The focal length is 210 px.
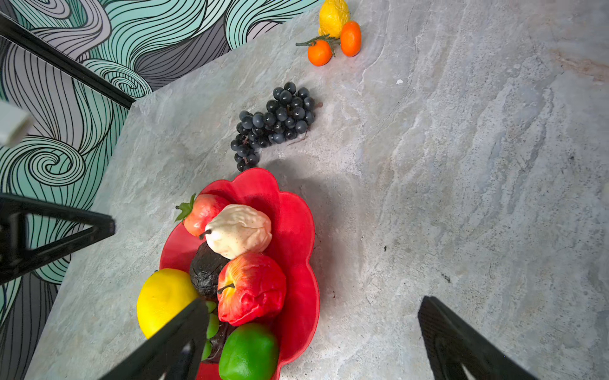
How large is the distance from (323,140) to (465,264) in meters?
0.220

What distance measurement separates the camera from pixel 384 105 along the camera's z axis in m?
0.298

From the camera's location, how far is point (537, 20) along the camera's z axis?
0.819 feet

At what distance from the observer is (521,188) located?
20.4cm

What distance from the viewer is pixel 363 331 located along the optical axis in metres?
0.219

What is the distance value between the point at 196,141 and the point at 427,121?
446mm

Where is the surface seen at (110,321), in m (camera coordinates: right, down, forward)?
(-0.365, 0.228, 0.390)

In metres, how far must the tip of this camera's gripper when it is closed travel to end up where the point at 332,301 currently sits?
0.162

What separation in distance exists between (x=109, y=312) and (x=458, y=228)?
58.7 cm

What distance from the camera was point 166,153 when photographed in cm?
50.5

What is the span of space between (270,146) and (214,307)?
23.4cm

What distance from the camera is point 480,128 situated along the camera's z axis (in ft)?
0.776

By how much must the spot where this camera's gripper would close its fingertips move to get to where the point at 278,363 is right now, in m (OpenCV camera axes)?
(-0.029, 0.099, 0.100)

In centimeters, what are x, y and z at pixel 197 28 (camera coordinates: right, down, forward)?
(-28.0, -36.8, 52.8)

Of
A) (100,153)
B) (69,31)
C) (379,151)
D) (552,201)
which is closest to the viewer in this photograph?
(552,201)

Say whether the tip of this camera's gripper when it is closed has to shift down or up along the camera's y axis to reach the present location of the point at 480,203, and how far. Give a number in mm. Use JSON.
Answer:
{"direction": "up", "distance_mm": 36}

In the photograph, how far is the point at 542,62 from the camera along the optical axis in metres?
0.233

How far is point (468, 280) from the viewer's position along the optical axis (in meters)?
0.198

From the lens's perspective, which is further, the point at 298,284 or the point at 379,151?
the point at 379,151

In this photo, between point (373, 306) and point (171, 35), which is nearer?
point (373, 306)

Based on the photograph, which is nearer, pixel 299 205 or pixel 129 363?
pixel 129 363

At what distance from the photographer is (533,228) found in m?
0.190

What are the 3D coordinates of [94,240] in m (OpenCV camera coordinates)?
(-0.204, 0.046, 0.201)

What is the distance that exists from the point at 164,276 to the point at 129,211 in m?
0.335

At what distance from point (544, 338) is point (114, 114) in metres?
1.026

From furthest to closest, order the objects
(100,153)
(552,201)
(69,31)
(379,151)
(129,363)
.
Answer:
1. (100,153)
2. (69,31)
3. (379,151)
4. (552,201)
5. (129,363)

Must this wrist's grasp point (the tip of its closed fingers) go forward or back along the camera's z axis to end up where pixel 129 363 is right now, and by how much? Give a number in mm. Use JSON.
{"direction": "back", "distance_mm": 33}
